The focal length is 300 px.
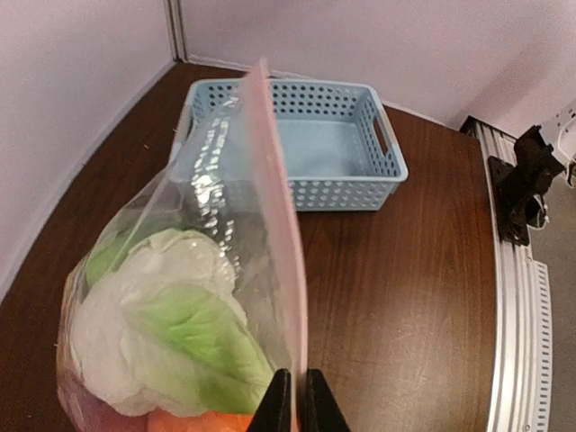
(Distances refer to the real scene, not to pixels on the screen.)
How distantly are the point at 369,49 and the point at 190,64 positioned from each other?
0.394 metres

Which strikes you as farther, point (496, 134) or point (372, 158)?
point (496, 134)

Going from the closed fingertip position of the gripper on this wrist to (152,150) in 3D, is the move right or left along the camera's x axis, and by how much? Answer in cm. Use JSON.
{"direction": "left", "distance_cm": 24.0}

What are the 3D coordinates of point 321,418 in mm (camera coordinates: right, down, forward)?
(6, 47, 63)

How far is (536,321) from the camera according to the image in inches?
14.08

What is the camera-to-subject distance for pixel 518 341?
0.341 m

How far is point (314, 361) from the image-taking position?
1.048 feet

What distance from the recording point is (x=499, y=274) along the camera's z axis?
1.299 feet

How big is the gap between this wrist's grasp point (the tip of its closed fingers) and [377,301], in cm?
29.0

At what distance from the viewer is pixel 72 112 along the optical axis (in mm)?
391

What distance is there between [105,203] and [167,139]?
15.3 cm

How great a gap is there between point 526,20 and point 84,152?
85.1 centimetres

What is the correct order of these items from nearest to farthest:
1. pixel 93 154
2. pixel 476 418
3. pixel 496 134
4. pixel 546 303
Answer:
pixel 476 418
pixel 546 303
pixel 93 154
pixel 496 134

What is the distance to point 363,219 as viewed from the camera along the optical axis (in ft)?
1.383

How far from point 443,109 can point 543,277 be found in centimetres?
40.9

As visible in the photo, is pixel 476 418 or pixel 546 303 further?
pixel 546 303

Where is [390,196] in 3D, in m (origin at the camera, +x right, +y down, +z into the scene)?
(0.144, -0.044, 0.449)

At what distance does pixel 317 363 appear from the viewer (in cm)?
31.9

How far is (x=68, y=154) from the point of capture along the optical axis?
1.355 ft

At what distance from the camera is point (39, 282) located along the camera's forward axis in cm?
32.0

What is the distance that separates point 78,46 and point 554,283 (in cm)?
90.6

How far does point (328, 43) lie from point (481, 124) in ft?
1.294

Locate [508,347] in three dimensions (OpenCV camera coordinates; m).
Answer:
(0.303, 0.175, 0.336)

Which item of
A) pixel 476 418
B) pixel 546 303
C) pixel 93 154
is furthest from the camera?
pixel 93 154

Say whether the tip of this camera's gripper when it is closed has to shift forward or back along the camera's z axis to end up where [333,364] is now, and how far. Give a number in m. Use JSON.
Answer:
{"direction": "forward", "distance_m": 0.226}

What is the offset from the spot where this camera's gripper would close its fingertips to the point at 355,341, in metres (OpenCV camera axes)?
(0.068, 0.084, 0.242)

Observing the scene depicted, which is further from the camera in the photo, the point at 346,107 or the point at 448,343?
the point at 346,107
